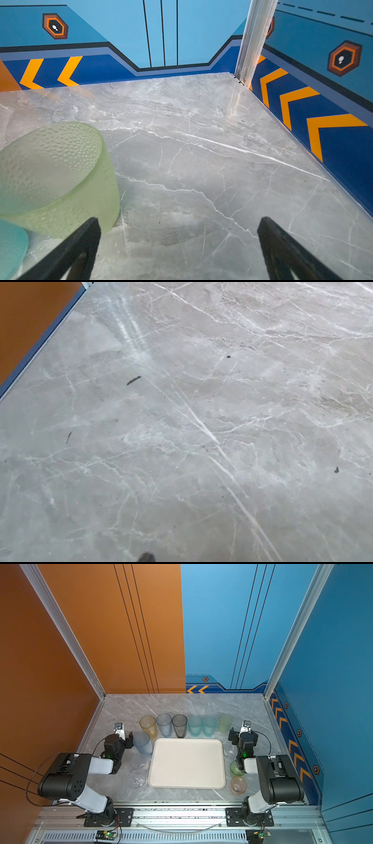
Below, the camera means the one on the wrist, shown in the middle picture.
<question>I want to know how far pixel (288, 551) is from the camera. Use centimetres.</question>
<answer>15.7 cm.</answer>
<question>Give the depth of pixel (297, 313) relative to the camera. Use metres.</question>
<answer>0.263 m.</answer>
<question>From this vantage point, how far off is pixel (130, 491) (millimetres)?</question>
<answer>210 mm.</answer>
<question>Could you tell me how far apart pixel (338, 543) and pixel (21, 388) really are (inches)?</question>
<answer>10.7 in.</answer>
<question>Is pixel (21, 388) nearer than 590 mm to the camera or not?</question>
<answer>Yes.</answer>
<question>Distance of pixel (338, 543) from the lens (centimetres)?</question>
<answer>15.0 cm.</answer>
